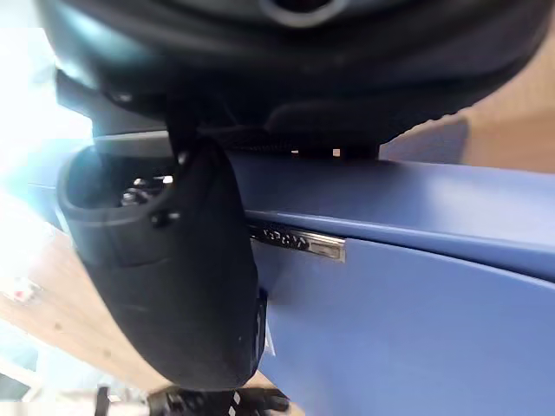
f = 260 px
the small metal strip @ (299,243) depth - 3.0 inches.
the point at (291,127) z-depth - 2.4 inches.
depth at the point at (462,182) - 2.5 inches.
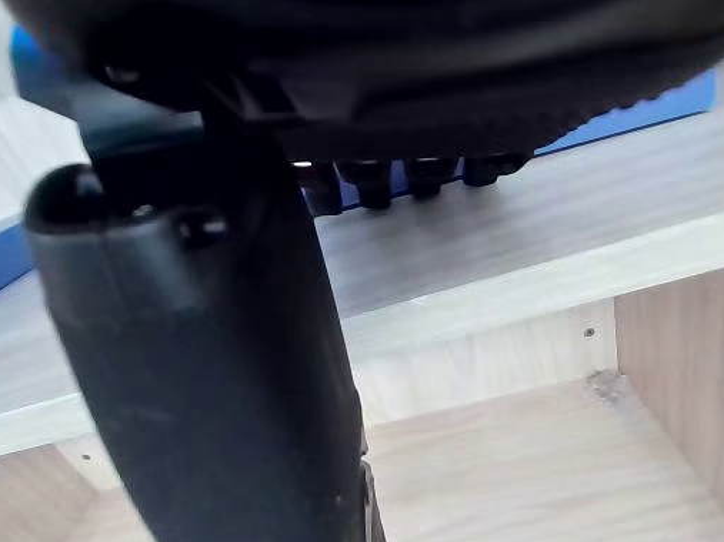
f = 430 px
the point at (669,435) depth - 13.4 inches.
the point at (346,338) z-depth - 4.0 inches.
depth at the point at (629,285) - 3.7 inches.
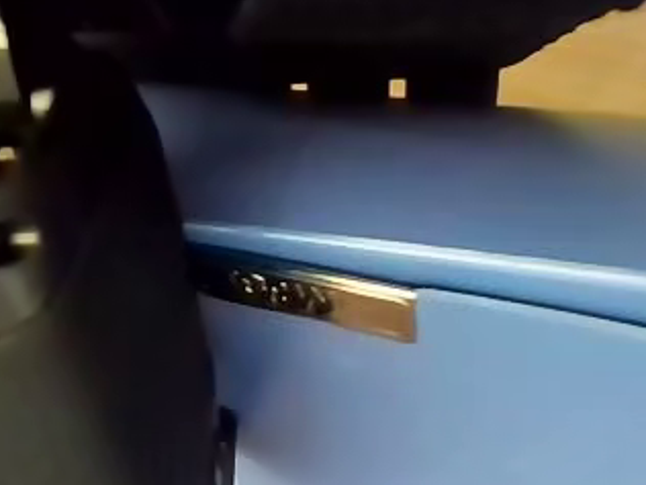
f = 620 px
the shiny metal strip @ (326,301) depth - 2.9 inches.
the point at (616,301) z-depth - 2.5 inches.
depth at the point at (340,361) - 3.1 inches.
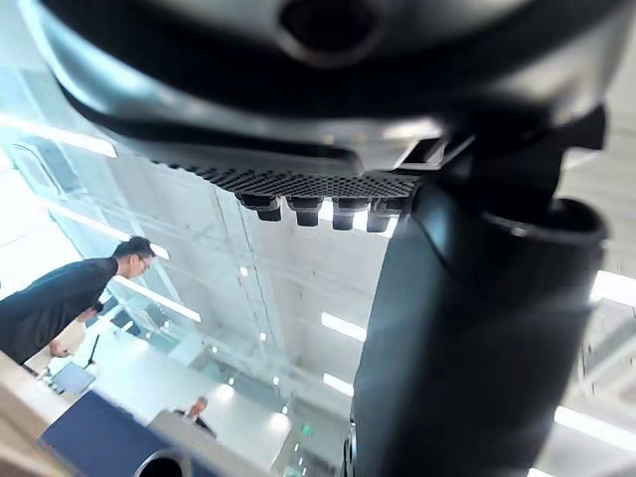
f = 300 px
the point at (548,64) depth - 1.5 inches.
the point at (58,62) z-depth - 1.7 inches.
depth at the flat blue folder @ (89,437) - 5.7 inches.
